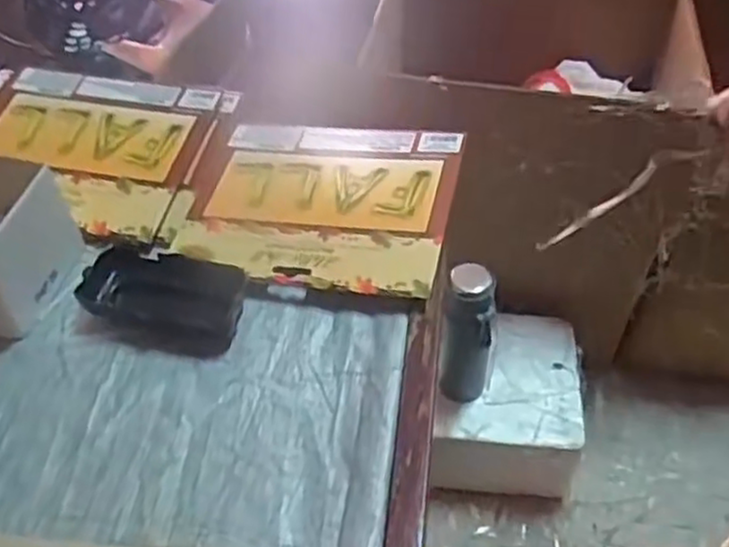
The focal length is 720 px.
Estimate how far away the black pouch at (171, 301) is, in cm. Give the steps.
Edge pixels: (79, 283), (240, 317)
True size ≈ 11.1 cm
Size in pixels = √((240 - 79)² + (317 - 283)²) = 165 px
Distance = focal length × true size / size in pixels = 720 × 11.1 / 165 = 48.4 cm
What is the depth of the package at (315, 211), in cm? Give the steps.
Edge pixels: (173, 201), (446, 225)
True size ≈ 20.0 cm
Size in pixels = √((446 - 173)² + (225 - 201)²) = 274 px
Distance = focal length × true size / size in pixels = 720 × 20.0 / 274 = 52.6 cm
